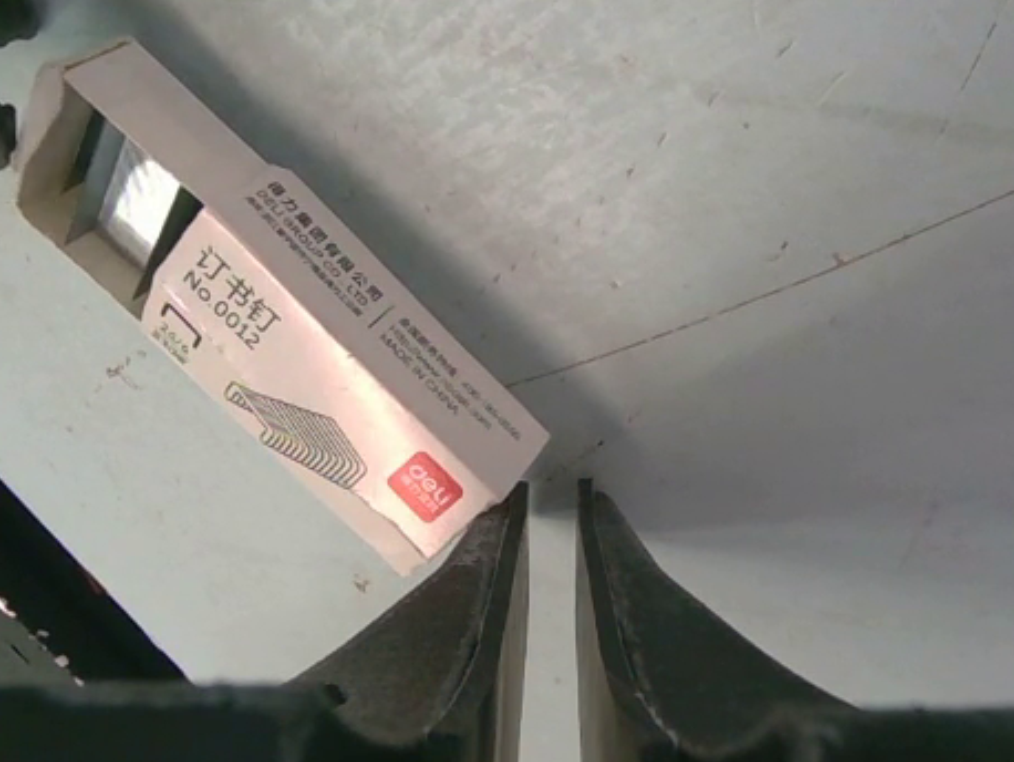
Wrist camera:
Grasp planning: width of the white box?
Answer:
3.0 cm.
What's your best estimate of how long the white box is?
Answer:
7.8 cm.
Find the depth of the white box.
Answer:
12.2 cm.
